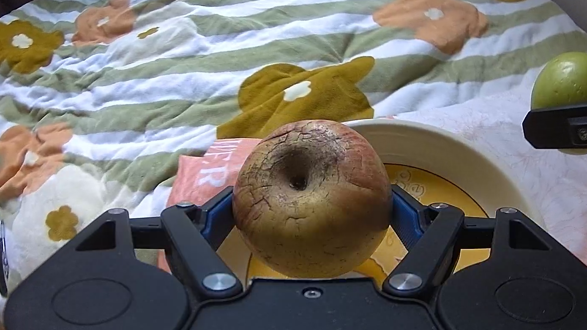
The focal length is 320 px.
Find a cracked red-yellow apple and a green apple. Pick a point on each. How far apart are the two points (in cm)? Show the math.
Cracked red-yellow apple: at (311, 198), depth ≈ 11.1 cm
Green apple: at (574, 82), depth ≈ 10.3 cm
Offset in the image plane ≈ 12.5 cm
Depth offset = 11.1 − 10.3 = 0.8 cm
Straight-line distance = √(offset in the image plane² + depth offset²) = √(12.5² + 0.8²) = 12.5 cm
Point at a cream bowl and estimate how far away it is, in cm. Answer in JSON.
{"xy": [458, 149], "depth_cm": 19.0}
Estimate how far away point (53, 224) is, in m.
0.359
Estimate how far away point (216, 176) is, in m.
0.219
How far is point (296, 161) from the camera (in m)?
0.122
